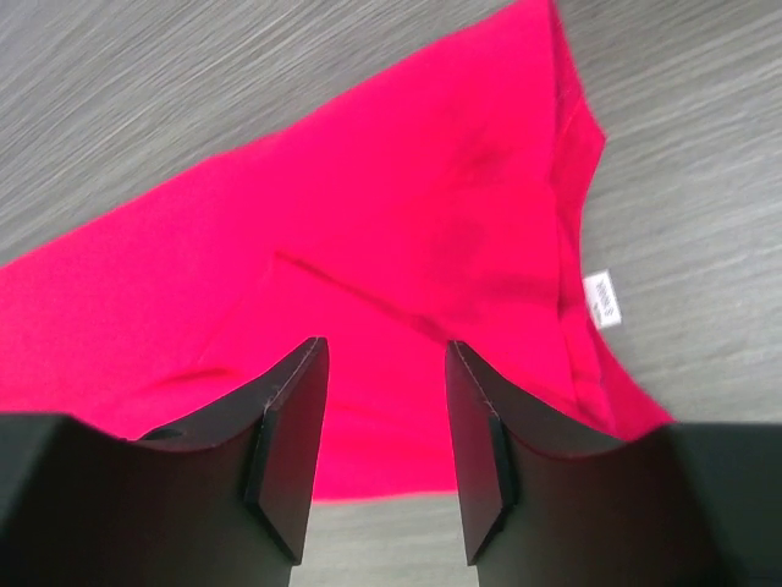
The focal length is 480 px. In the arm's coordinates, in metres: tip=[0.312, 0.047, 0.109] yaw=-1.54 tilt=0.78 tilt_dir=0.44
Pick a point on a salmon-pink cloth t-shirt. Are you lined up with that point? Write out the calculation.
Salmon-pink cloth t-shirt: pixel (403, 223)
Where the gripper would land if lowered vertically: (454, 301)
Error right in the picture ≈ -0.026 m
Error up in the picture ≈ 0.037 m
Picture right, in the arm's axes = (cos(yaw), sin(yaw)) = (cos(-1.54), sin(-1.54)) = (0.031, -1.000)
Picture up, in the arm's axes = (-sin(yaw), cos(yaw)) = (1.000, 0.031)
Move = error right · picture right + error up · picture up = -0.026 · (0.031, -1.000) + 0.037 · (1.000, 0.031) = (0.036, 0.027) m
New position = tip + move = (0.312, 0.047) + (0.036, 0.027) = (0.348, 0.074) m
Distance to move = √(0.036² + 0.027²) = 0.045 m
Lined up (within 0.02 m)? 0.045 ≥ 0.02, so no
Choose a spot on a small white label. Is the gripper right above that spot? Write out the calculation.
Small white label: pixel (601, 299)
Where the gripper would land if lowered vertically: (454, 301)
Error right in the picture ≈ 0.066 m
Error up in the picture ≈ 0.005 m
Picture right, in the arm's axes = (cos(yaw), sin(yaw)) = (cos(-1.54), sin(-1.54)) = (0.031, -1.000)
Picture up, in the arm's axes = (-sin(yaw), cos(yaw)) = (1.000, 0.031)
Move = error right · picture right + error up · picture up = 0.066 · (0.031, -1.000) + 0.005 · (1.000, 0.031) = (0.007, -0.066) m
New position = tip + move = (0.312, 0.047) + (0.007, -0.066) = (0.319, -0.019) m
Distance to move = √(0.007² + (-0.066)²) = 0.066 m
Lined up (within 0.02 m)? 0.066 ≥ 0.02, so no
